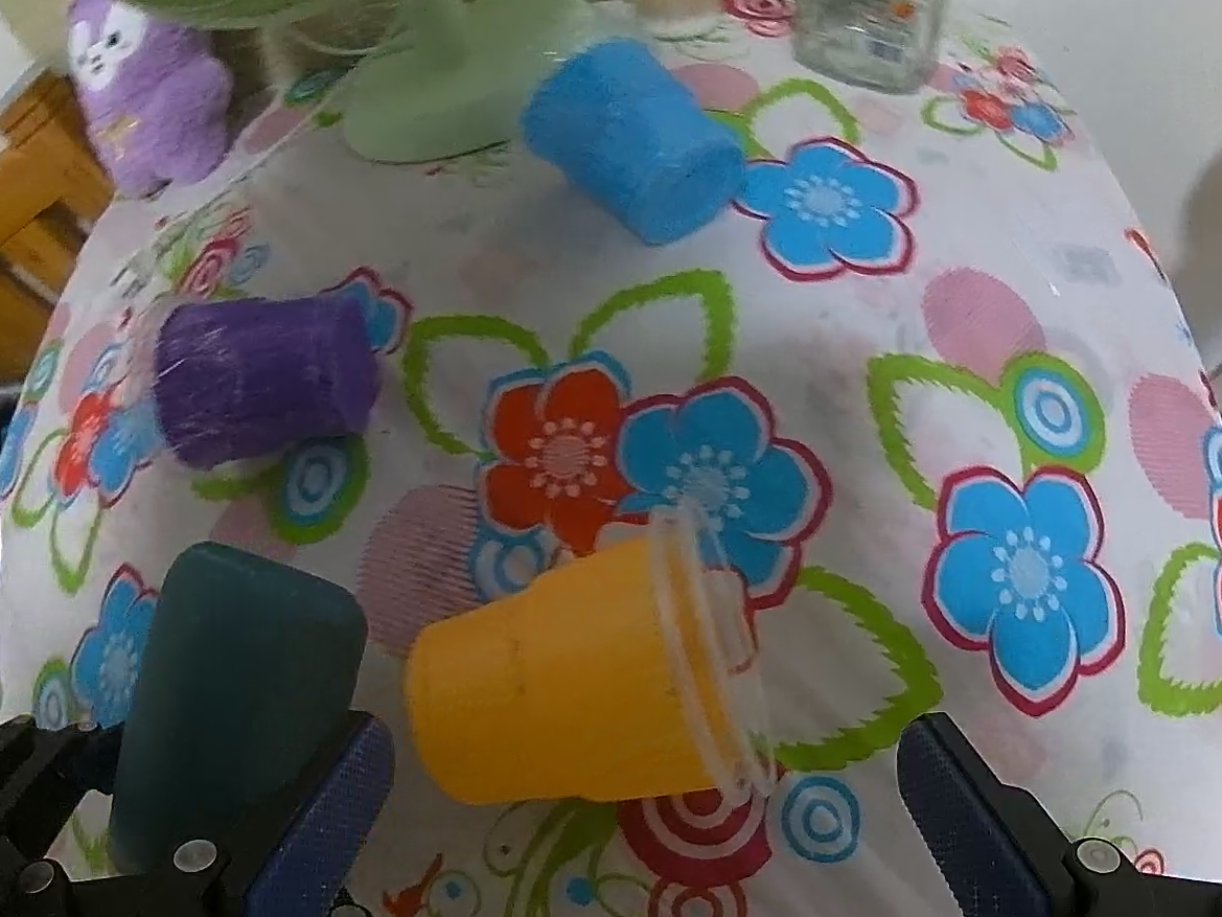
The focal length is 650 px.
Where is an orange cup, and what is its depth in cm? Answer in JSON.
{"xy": [611, 681], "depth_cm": 12.9}
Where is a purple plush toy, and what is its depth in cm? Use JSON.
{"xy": [176, 133], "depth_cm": 28.1}
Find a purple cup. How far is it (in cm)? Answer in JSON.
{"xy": [251, 379], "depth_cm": 18.4}
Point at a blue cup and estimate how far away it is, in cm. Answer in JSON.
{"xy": [611, 119], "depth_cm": 20.1}
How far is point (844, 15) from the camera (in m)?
0.23
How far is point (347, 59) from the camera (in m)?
0.34
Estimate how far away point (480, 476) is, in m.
0.22
